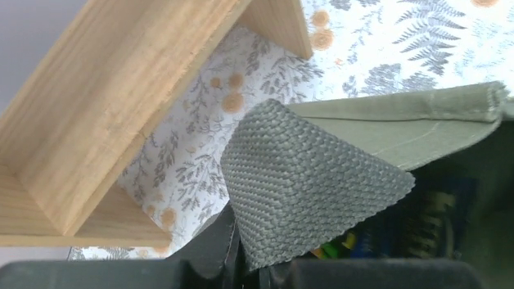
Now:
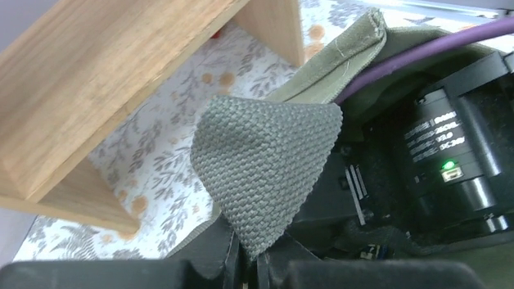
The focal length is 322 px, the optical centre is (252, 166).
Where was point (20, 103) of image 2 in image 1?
[42, 141]
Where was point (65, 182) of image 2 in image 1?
[96, 208]
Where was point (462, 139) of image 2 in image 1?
moved
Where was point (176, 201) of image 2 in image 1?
[203, 210]
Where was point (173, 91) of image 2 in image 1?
[184, 100]
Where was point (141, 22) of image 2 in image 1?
[144, 44]
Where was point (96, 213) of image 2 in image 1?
[129, 234]
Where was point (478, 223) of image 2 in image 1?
moved
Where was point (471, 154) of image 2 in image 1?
moved
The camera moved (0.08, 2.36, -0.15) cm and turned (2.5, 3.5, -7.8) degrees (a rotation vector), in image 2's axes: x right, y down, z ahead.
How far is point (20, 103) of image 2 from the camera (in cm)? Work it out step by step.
Same point in image 1: (42, 141)
Lens distortion: small
Corrected for the turn = (42, 141) rotated by (-2.5, -3.5, 7.8) degrees = (19, 124)
Shift in y = 124 - 103 = 21 px
Pixels from centre = 124 - 166 = -42 px
Depth = (focal length · move down - pixels from centre · move ahead) / shift = (322 · 2.36 - (-42) · (-0.15)) / 21 = (759.92 - 6.3) / 21 = 753.62 / 21 = 35.9 cm
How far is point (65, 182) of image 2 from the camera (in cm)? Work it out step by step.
Same point in image 1: (96, 208)
Lens distortion: small
Corrected for the turn = (96, 208) rotated by (-2.5, -3.5, 7.8) degrees = (65, 200)
Shift in y = 200 - 182 = 18 px
Pixels from centre = 200 - 166 = 34 px
Depth = (focal length · move down - pixels from centre · move ahead) / shift = (322 · 2.36 - 34 · (-0.15)) / 18 = (759.92 - (-5.1)) / 18 = 765.02 / 18 = 42.5 cm
